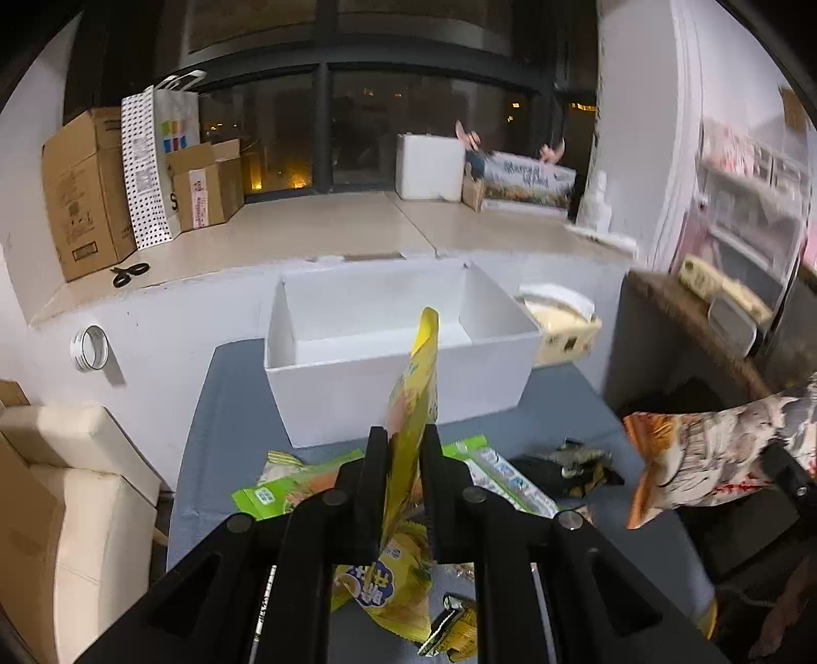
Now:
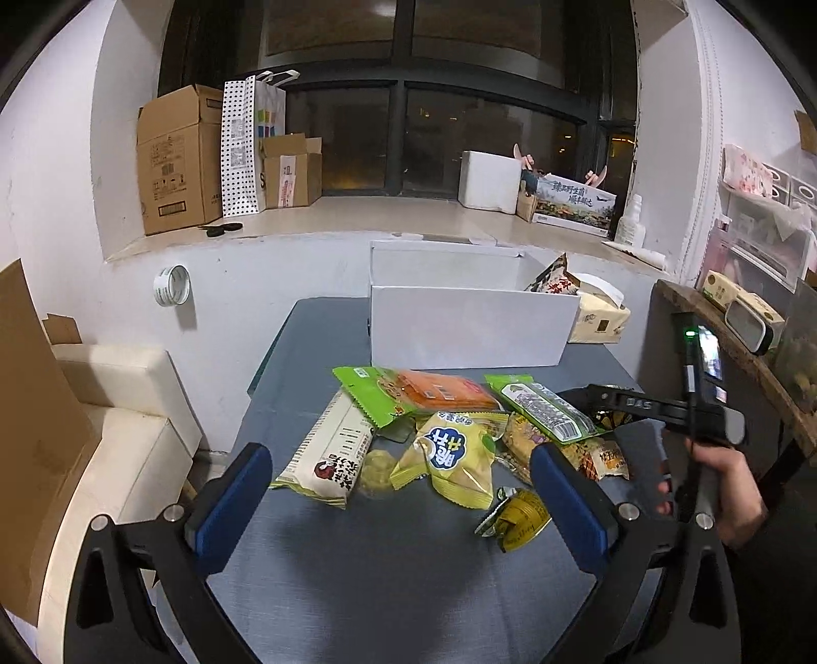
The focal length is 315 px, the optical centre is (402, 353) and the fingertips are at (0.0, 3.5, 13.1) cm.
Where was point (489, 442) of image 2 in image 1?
[421, 572]
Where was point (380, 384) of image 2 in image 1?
[288, 507]
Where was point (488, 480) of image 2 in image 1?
[423, 613]
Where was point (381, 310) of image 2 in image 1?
[284, 393]
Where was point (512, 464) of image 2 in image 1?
[459, 568]
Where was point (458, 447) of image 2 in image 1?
[386, 584]
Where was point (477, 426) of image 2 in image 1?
[407, 554]
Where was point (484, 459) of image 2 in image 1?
[417, 591]
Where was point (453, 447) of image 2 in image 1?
[380, 582]
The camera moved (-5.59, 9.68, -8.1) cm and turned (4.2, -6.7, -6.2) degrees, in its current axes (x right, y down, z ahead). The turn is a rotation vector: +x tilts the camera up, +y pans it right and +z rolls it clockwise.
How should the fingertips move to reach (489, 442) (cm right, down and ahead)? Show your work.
In image 1: (421, 572)
Lens distortion: too large to triangulate
Depth by eye ≈ 25.4 cm
Right of the camera ≈ 7.4 cm
Down from the camera ≈ 7.5 cm
Offset = (right, down, depth) - fingertips = (7.4, 7.5, 25.4) - (0.0, 3.5, 13.1) = (7.4, 4.0, 12.3) cm
If I closed now, would that point be between the fingertips? no
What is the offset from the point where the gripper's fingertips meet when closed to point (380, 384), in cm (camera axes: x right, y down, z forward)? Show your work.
In image 1: (288, 507)
Lens distortion: too large to triangulate
Depth by eye ≈ 28.7 cm
Right of the camera = (x - centre x) · depth / focal length = (380 - 402) · 28.7 / 315 = -2.0 cm
Down from the camera = (y - centre y) · depth / focal length = (384 - 353) · 28.7 / 315 = 2.8 cm
Offset = (right, down, depth) - fingertips = (-2.0, 2.8, 28.7) - (0.0, 3.5, 13.1) = (-2.0, -0.7, 15.6) cm
If I closed now, would that point be between the fingertips? no
